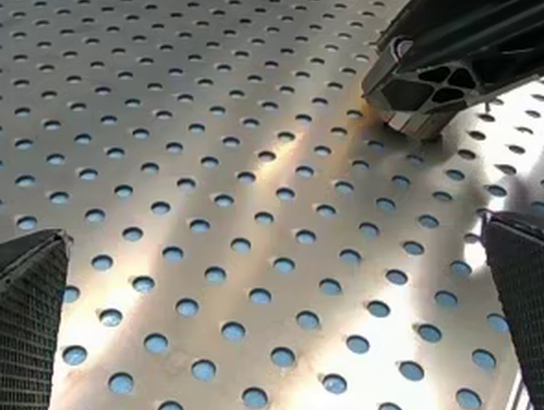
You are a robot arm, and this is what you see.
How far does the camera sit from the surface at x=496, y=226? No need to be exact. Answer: 109 mm
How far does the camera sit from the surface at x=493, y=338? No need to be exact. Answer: 207 mm
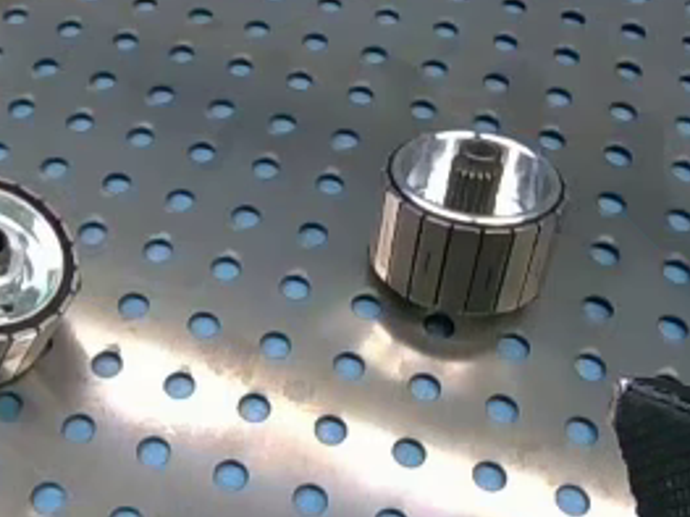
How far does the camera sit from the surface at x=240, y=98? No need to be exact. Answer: 275 mm
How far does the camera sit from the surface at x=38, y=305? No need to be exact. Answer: 201 mm
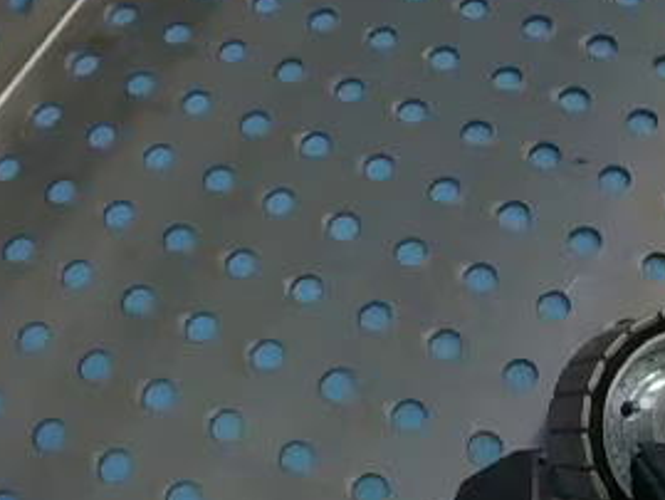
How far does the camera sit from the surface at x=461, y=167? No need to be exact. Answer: 202 mm
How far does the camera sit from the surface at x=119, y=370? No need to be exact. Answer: 197 mm
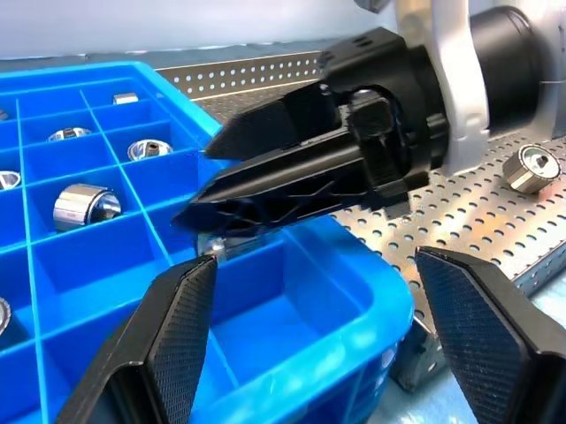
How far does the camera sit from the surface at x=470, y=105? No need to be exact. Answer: 112 mm
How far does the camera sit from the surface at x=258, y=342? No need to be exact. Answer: 174 mm
